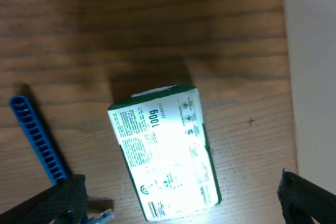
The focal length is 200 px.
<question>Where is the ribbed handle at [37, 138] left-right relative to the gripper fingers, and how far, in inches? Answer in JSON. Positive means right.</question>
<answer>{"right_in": -3.8}</answer>
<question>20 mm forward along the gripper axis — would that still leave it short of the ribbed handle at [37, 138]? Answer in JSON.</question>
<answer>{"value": true}</answer>
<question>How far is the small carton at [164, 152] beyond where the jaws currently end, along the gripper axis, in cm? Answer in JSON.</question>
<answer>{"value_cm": 3.2}</answer>
